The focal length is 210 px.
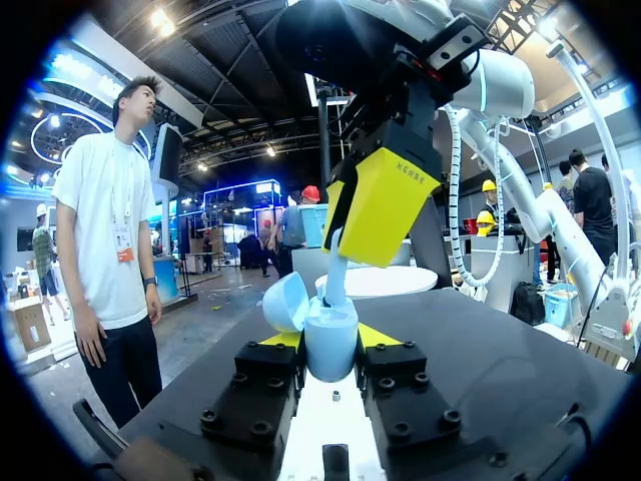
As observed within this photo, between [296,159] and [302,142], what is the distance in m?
0.527

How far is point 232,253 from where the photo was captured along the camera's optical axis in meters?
5.285

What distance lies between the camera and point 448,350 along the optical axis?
0.292 meters

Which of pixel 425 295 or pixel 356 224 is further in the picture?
pixel 425 295

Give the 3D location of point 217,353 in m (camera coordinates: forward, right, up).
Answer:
(0.334, -0.222, -0.213)

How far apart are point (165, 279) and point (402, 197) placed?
3.365m

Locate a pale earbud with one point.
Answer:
[336, 284]

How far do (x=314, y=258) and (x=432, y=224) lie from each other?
75.4 cm

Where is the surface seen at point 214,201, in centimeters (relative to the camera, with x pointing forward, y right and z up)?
(544.1, -338.0, 127.0)

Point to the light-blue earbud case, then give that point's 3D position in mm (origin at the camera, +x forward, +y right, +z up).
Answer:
[333, 353], at (82, 1, -46)

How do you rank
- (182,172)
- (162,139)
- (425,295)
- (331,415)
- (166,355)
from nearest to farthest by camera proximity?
(331,415)
(425,295)
(166,355)
(162,139)
(182,172)

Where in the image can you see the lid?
(285, 299)

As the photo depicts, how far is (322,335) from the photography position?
80 millimetres

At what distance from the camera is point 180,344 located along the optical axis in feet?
4.792

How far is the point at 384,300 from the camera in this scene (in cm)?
64.0

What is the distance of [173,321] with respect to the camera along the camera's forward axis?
1.974 metres

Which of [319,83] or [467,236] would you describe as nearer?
[467,236]

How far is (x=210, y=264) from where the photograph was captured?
4806 mm

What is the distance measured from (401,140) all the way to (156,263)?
3.259 m

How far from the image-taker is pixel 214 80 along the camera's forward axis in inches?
127.73
